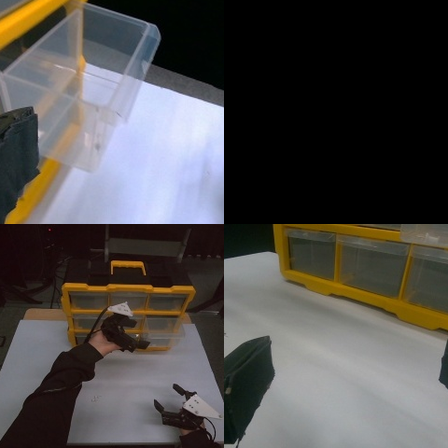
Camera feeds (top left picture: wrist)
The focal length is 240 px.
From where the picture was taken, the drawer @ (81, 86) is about eleven inches away.
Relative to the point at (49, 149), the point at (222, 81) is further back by forty-two inches.
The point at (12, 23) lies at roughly six inches from the camera.
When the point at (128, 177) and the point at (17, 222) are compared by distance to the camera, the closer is the point at (17, 222).
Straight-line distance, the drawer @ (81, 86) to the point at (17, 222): six inches.
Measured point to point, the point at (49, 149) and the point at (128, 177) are seven inches apart.
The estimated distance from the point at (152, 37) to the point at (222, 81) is forty-seven inches.
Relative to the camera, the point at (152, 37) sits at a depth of eight inches.
